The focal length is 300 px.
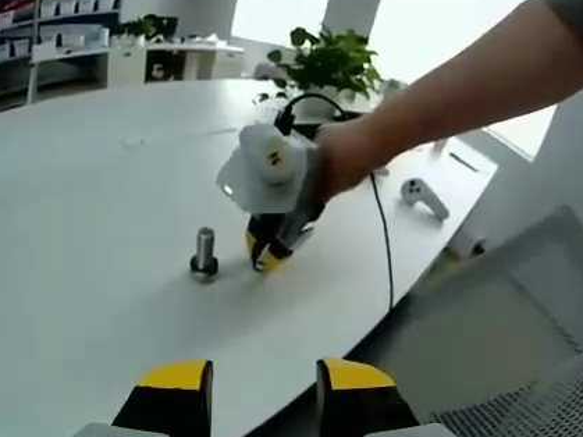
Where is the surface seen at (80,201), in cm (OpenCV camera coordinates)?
(-33.8, -3.2, 38.6)

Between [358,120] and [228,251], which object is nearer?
[358,120]

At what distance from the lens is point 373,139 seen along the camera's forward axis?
0.255 m

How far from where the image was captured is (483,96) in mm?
208

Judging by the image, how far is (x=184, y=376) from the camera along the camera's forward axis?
8.4cm

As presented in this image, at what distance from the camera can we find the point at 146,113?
0.743 metres

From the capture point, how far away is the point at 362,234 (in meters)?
0.503

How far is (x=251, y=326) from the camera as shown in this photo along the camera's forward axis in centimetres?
30.4

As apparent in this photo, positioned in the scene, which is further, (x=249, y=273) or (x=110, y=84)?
(x=110, y=84)

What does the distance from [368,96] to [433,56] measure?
2.097 meters

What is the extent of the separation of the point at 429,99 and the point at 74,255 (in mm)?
437

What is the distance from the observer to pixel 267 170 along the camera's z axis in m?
0.214

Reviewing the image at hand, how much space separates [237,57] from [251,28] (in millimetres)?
1136

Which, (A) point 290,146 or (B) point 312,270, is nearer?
(A) point 290,146

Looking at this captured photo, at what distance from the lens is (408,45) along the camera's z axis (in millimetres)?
2520

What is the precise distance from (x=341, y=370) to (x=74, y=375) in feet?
0.853

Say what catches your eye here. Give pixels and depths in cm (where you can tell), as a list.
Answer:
- potted plant (329, 61): 95.0 cm
- white desk (74, 213): 36.1 cm
- mesh chair (547, 379)
- white controller (425, 196): 63.6 cm

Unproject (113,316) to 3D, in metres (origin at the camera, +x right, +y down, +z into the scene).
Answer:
(-0.188, 0.104, 0.260)
